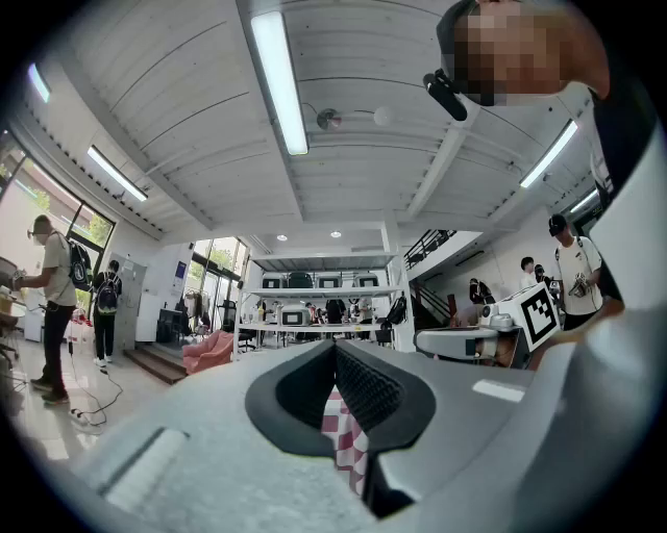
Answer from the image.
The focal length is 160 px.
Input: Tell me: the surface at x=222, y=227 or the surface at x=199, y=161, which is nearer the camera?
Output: surface at x=199, y=161
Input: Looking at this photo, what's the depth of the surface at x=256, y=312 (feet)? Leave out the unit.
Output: 6
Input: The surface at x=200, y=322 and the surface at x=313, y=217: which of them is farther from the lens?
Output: surface at x=200, y=322
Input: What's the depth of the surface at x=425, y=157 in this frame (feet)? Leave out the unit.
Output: 5
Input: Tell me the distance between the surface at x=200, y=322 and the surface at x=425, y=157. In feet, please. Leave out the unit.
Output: 22
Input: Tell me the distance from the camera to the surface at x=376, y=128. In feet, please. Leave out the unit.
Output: 4
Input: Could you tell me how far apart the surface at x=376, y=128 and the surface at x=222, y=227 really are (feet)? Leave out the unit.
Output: 10
